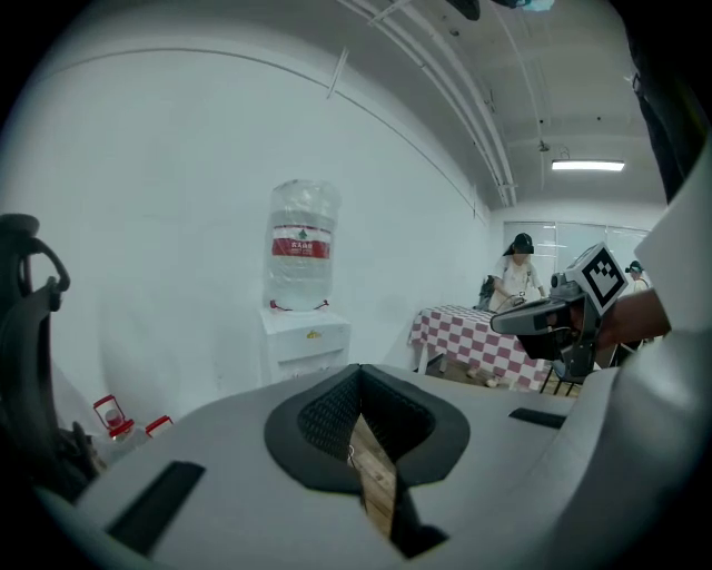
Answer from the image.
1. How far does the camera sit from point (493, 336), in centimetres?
84.3 centimetres
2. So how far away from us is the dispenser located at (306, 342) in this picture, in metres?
0.488 metres
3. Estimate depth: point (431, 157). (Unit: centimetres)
126.6 centimetres
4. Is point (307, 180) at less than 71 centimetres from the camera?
Yes
